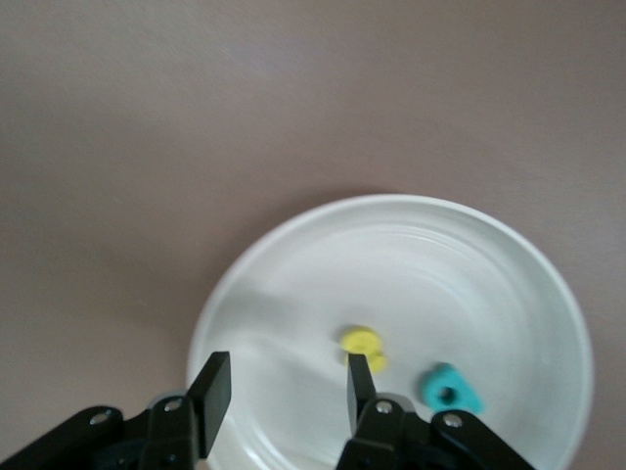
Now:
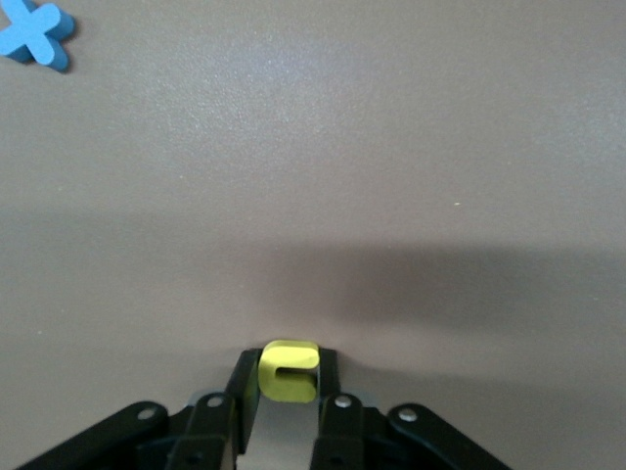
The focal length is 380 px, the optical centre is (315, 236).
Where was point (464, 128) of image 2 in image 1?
out of view
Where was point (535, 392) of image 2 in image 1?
out of view
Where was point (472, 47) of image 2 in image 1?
out of view
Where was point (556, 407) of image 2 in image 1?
out of view
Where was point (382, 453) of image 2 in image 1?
on the gripper
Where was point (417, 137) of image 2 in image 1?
out of view
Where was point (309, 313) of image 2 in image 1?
out of view
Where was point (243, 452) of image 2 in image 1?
on the gripper
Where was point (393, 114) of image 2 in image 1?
out of view
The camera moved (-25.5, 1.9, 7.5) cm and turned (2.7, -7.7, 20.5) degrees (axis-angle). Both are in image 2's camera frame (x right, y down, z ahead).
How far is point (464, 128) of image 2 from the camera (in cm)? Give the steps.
In image 1: out of view, so can't triangulate
Estimated depth ≈ 14.2 cm
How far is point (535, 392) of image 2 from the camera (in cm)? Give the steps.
In image 1: out of view, so can't triangulate
Estimated depth ≈ 15.1 cm
